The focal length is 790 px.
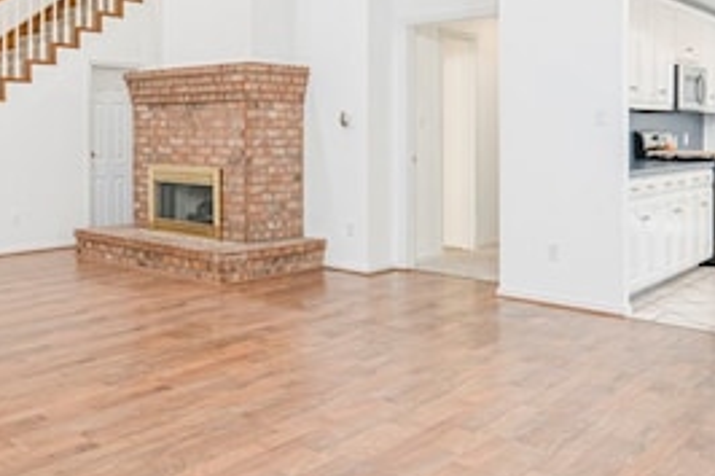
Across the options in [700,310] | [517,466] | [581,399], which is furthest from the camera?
[700,310]

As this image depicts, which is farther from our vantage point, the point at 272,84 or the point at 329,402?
the point at 272,84

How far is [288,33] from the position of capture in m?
6.94

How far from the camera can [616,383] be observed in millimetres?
4159

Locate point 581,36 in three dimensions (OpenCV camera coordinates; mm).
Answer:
(1445, -1366, 5485)

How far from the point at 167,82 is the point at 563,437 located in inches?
185

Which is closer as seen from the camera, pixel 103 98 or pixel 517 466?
pixel 517 466

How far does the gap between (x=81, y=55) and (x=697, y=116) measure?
6443 millimetres

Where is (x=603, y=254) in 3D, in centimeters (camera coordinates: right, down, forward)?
(153, 6, 560)

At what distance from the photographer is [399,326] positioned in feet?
16.5

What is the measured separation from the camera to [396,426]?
11.2 ft

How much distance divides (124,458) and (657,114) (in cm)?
661

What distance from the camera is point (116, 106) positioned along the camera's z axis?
7.92 metres

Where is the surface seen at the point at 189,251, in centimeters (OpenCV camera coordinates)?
(-136, 10, 624)

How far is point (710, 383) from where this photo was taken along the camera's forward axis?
4243mm

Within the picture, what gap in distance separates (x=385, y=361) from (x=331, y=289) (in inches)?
74.6

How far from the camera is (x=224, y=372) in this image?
397 cm

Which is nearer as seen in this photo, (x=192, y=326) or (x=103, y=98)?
(x=192, y=326)

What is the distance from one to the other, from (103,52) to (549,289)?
4661 millimetres

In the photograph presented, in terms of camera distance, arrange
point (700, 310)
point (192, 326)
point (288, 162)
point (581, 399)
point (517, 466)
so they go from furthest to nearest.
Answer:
point (288, 162) → point (700, 310) → point (192, 326) → point (581, 399) → point (517, 466)

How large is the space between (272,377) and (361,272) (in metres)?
2.91

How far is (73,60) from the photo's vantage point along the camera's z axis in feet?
23.9

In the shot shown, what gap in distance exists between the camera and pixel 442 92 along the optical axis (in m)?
7.65
